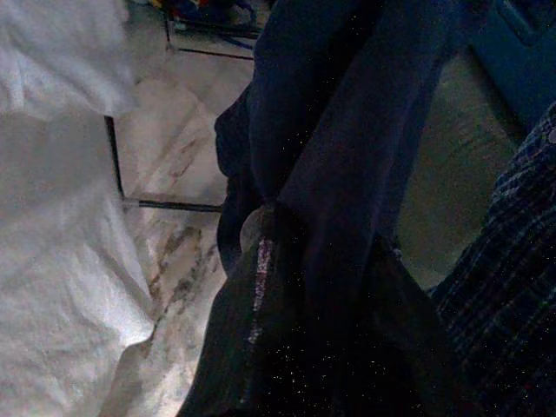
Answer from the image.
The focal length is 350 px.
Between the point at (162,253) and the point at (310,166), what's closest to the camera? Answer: The point at (310,166)
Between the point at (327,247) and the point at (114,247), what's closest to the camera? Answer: The point at (327,247)
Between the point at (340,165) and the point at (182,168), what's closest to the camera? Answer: The point at (340,165)
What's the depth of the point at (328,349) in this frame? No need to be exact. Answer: 62 mm
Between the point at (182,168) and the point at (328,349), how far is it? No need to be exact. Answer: 925 mm
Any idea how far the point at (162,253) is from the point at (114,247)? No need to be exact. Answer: 108 mm
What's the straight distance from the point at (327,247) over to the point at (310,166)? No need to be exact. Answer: 21 mm
